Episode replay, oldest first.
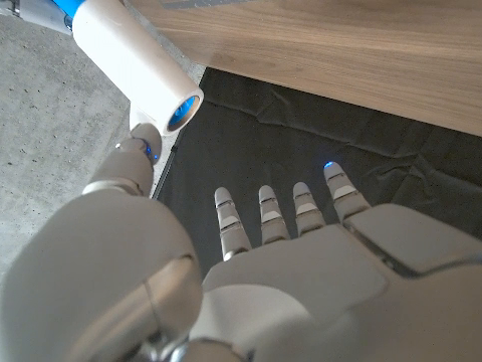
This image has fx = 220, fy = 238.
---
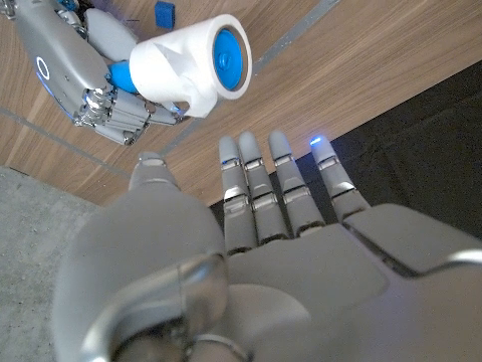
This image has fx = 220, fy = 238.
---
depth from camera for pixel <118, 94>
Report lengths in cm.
Pixel <118, 94> sits about 24.1 cm away.

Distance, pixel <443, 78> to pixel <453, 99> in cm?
Roughly 5.8 cm in a straight line.

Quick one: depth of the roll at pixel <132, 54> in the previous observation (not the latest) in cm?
Estimated at 17.1 cm.

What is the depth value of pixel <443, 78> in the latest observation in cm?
It's 43.7 cm away.

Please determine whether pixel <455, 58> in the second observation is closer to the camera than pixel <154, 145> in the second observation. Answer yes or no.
Yes

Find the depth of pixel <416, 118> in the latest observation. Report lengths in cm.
Depth: 43.7 cm.

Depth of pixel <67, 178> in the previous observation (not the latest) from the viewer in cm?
It's roughly 80.1 cm from the lens.

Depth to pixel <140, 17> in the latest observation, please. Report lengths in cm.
I'd estimate 37.1 cm.

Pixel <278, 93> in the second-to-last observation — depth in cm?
63.4 cm.

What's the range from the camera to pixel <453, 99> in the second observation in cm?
Roughly 40.6 cm from the viewpoint.

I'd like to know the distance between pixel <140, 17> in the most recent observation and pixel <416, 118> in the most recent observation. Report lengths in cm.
I'd say 52.6 cm.

